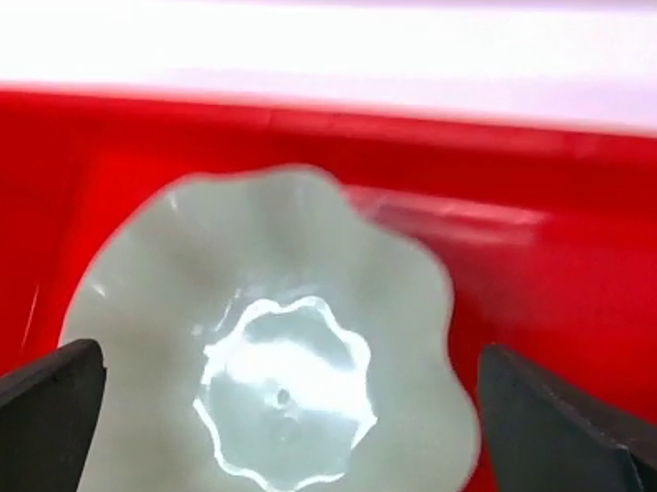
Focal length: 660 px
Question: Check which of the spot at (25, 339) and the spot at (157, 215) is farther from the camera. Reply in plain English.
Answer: The spot at (25, 339) is further.

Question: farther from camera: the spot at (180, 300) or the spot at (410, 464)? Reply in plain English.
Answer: I think the spot at (180, 300).

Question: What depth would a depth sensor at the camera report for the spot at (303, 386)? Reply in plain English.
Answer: 0.340 meters, roughly.

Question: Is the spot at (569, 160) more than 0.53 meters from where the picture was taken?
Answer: No.

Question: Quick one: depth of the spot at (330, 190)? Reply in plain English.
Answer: I'd say 0.311 meters.

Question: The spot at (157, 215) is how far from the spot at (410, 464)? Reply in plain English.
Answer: Close to 0.178 meters.

